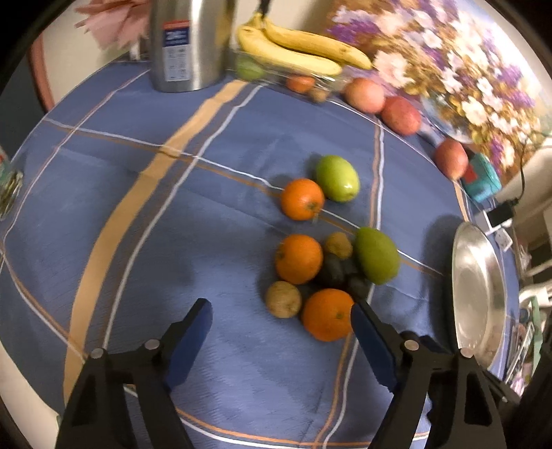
Prompt: What's the camera depth reading for pixel 307,191? Reply in plain English.
Response: Its depth is about 6 inches.

Prompt: Quick one: depth of pixel 111,332? Reply in plain English.
Response: 5 inches from the camera.

Prompt: Measure the straight-line distance from pixel 280,314 to pixel 226,79. Reply in plain English.
Response: Somewhere around 13 inches.

Prompt: Is it pixel 372,395 or pixel 226,79 that's closer to the camera? Reply in plain English.
Response: Pixel 372,395 is in front.

Prompt: What's the distance to pixel 210,120 from the camera position? Reply in plain English.
Response: The camera is 8 inches from pixel 210,120.

Prompt: Depth reading at pixel 315,210? Reply in plain English.
Response: Its depth is about 7 inches.

Prompt: What's the camera depth reading for pixel 280,314? Reply in plain English.
Response: Estimated at 6 inches.

